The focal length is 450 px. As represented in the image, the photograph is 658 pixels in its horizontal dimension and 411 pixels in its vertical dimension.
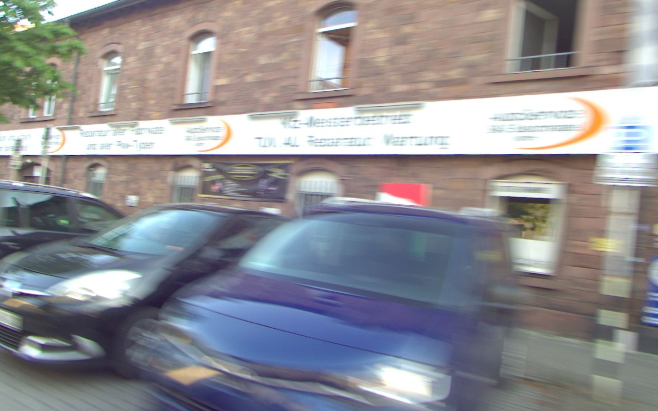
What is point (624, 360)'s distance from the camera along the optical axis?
6632mm

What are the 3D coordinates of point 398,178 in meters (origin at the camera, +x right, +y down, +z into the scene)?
(1.43, -0.52, 9.59)

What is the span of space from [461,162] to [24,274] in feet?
24.7

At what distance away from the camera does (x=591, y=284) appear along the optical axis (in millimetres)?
7739

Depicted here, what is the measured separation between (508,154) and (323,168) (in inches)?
154

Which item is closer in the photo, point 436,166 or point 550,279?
point 550,279

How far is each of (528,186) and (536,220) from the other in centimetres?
1701

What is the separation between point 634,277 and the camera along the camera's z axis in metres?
7.41

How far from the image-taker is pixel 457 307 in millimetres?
2599

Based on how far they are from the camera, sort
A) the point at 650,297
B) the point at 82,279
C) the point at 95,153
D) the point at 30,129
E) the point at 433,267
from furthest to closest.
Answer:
the point at 30,129, the point at 95,153, the point at 650,297, the point at 433,267, the point at 82,279

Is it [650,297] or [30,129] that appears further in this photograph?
[30,129]

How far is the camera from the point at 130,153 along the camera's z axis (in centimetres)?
1393

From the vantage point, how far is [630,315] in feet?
24.1

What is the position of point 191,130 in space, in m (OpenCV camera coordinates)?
(-3.86, -2.04, 12.63)

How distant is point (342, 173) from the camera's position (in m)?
10.3

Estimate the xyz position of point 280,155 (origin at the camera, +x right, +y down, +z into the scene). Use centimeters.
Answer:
(-120, -116, 1111)

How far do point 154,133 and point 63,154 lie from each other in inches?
197

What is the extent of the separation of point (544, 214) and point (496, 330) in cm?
2083

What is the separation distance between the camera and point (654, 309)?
7303mm

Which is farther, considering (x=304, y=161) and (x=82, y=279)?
(x=304, y=161)

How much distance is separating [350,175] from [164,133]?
6.25 meters

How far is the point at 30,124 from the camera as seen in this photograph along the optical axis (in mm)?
17648

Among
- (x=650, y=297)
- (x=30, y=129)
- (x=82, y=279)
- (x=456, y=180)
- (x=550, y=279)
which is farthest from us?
(x=30, y=129)
